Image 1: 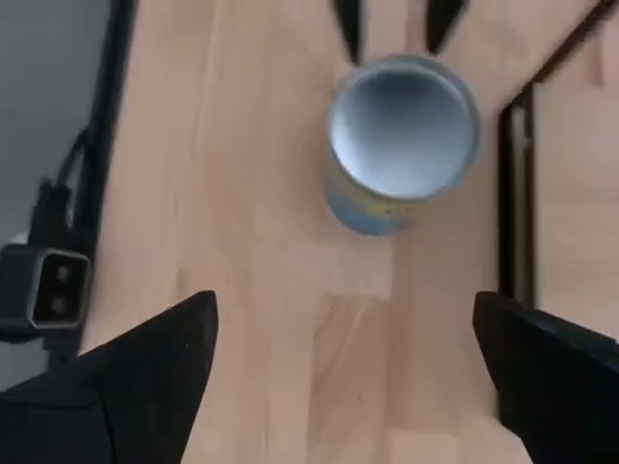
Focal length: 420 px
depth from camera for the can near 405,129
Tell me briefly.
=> 6.6 in or so.
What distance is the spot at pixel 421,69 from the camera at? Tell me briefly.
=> The camera is 6.5 in from the spot at pixel 421,69.
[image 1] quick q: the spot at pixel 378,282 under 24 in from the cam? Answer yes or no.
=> yes
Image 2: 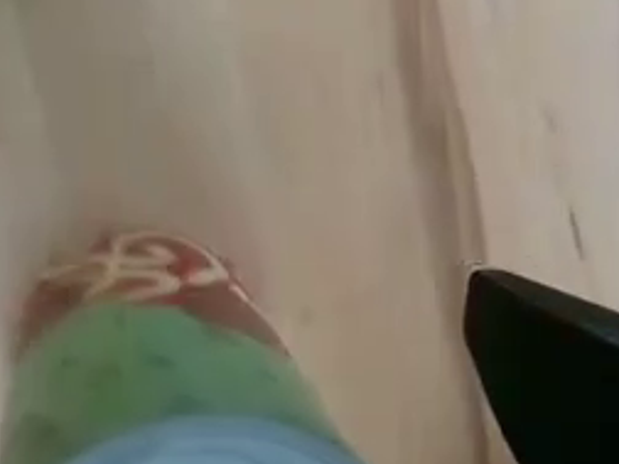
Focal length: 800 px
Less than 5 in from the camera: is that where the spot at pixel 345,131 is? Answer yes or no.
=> no
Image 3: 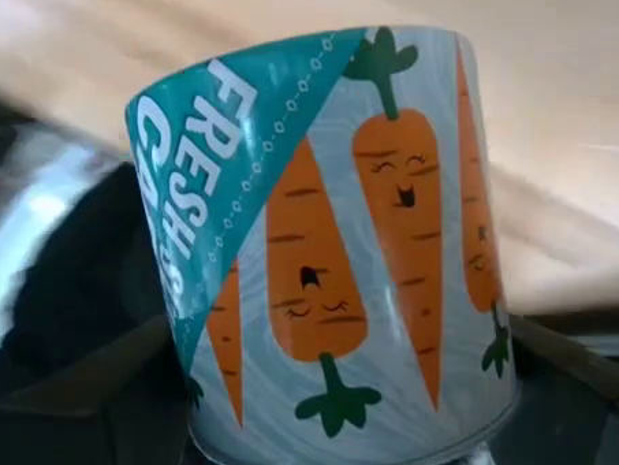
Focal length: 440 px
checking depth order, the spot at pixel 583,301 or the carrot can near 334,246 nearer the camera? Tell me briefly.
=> The closer one is the carrot can near 334,246.
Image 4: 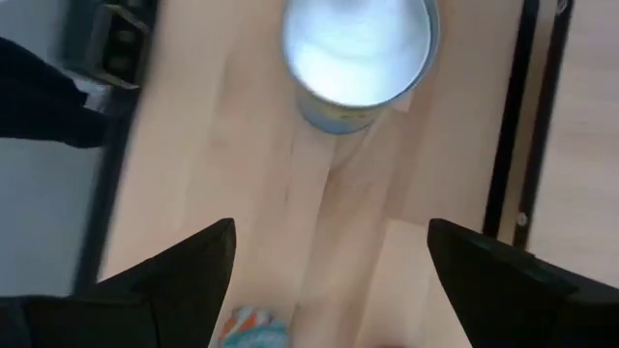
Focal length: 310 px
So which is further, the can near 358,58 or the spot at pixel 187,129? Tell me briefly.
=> The spot at pixel 187,129 is deeper.
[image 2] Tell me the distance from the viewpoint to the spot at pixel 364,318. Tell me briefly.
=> Roughly 8.3 in.
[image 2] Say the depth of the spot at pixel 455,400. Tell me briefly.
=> 8.9 in.
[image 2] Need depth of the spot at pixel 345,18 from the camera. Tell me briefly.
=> Its depth is about 7.3 in.
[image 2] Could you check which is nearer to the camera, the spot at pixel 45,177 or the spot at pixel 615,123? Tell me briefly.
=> The spot at pixel 45,177 is closest.
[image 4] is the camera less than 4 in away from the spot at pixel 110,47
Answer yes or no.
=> no
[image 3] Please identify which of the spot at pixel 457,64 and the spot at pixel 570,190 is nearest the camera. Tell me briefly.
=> The spot at pixel 457,64 is the nearer one.
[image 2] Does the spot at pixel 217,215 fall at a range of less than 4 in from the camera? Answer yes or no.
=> no
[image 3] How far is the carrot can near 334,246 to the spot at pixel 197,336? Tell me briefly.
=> approx 1.0 in
